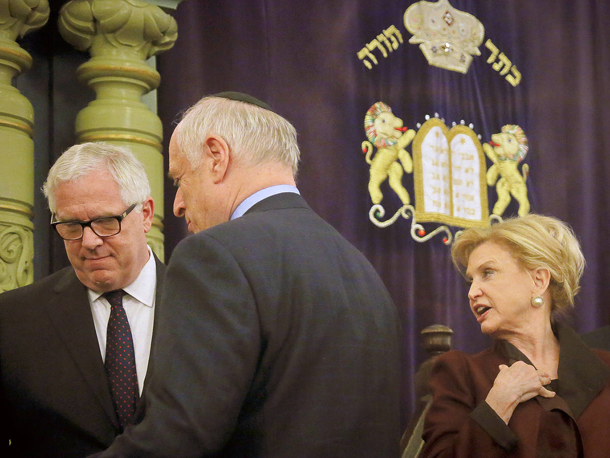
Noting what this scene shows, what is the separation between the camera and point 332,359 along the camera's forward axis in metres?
1.62

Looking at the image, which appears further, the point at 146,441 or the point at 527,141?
the point at 527,141

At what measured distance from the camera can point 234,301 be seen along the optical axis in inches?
61.5

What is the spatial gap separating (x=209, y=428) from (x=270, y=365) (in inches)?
6.8

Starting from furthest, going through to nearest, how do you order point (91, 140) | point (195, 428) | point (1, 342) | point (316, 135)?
point (316, 135) > point (91, 140) > point (1, 342) > point (195, 428)

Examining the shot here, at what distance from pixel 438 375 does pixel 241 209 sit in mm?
1254

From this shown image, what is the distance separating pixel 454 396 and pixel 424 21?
126 inches

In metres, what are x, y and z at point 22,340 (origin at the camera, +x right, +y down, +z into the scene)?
(-0.80, 0.32, 2.32)

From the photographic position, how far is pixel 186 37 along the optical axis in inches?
178

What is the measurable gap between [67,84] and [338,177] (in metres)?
1.62

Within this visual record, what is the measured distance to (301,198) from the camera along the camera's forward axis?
1.84m

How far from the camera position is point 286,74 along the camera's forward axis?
4743mm

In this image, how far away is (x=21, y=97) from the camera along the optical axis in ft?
12.1

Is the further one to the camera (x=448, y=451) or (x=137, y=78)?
(x=137, y=78)

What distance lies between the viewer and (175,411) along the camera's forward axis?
1.50 meters

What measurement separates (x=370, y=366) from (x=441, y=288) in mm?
3398

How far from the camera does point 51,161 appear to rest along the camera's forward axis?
4088 mm

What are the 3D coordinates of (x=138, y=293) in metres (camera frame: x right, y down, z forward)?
(-0.50, 0.19, 2.45)

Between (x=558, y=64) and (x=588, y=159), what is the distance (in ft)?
2.24

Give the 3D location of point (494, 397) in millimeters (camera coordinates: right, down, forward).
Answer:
(606, 539, 2599)

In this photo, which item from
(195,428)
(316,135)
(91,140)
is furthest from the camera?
(316,135)

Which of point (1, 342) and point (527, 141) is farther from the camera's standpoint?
point (527, 141)

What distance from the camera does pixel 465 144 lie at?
5202 millimetres
